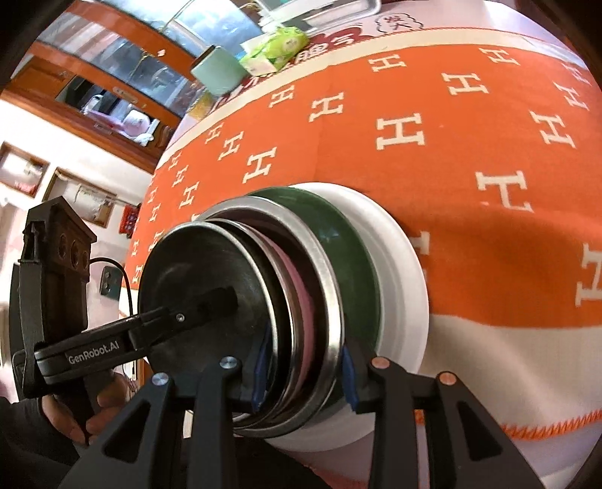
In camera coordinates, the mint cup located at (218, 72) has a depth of 39 cm.
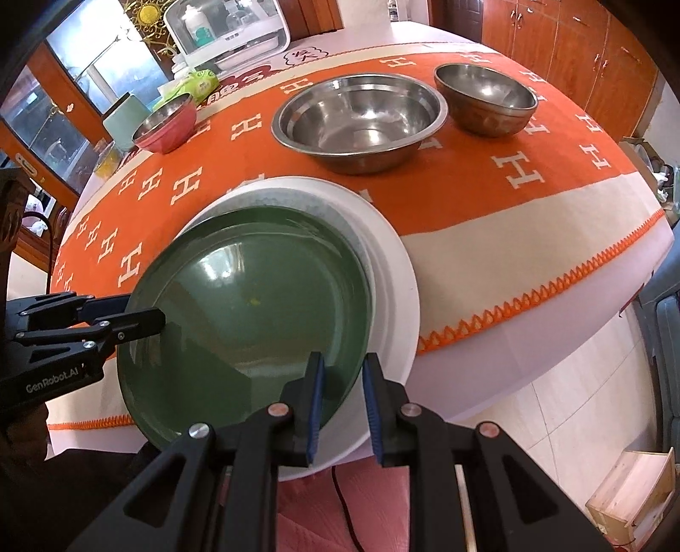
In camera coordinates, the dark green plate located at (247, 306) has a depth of 15 cm.
